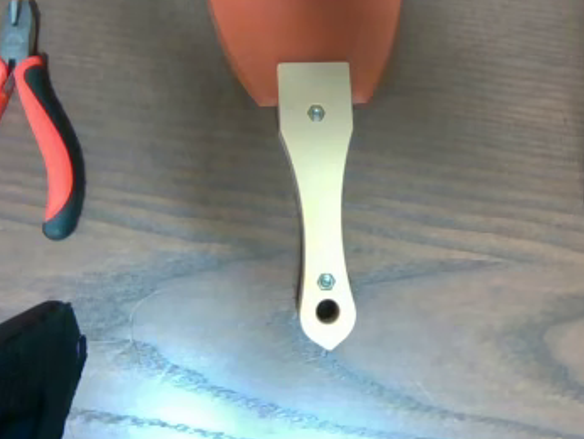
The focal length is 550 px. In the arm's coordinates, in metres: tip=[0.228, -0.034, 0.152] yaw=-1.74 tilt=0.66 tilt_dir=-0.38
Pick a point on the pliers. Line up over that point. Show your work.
Pliers: pixel (17, 61)
Where the gripper would land: (289, 280)
Gap right in the picture ≈ -0.123 m
Gap up in the picture ≈ 0.095 m
Picture right, in the arm's axes = (cos(yaw), sin(yaw)) = (cos(-1.74), sin(-1.74)) = (-0.168, -0.986)
Picture up, in the arm's axes = (-sin(yaw), cos(yaw)) = (0.986, -0.168)
Move = gap right · picture right + gap up · picture up = -0.123 · (-0.168, -0.986) + 0.095 · (0.986, -0.168) = (0.114, 0.105) m
Goal = tip + move = (0.228, -0.034) + (0.114, 0.105) = (0.342, 0.071) m
Distance to move = √(0.114² + 0.105²) = 0.155 m
Lined up already (within 0.02 m)? 0.155 ≥ 0.02, so no
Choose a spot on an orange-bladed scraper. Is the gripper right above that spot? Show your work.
Orange-bladed scraper: pixel (306, 19)
Where the gripper would land: (289, 280)
Gap right in the picture ≈ 0.004 m
Gap up in the picture ≈ 0.123 m
Picture right, in the arm's axes = (cos(yaw), sin(yaw)) = (cos(-1.74), sin(-1.74)) = (-0.168, -0.986)
Picture up, in the arm's axes = (-sin(yaw), cos(yaw)) = (0.986, -0.168)
Move = gap right · picture right + gap up · picture up = 0.004 · (-0.168, -0.986) + 0.123 · (0.986, -0.168) = (0.121, -0.025) m
Goal = tip + move = (0.228, -0.034) + (0.121, -0.025) = (0.349, -0.059) m
Distance to move = √(0.121² + (-0.025)²) = 0.124 m
Lined up (within 0.02 m)? 0.124 ≥ 0.02, so no
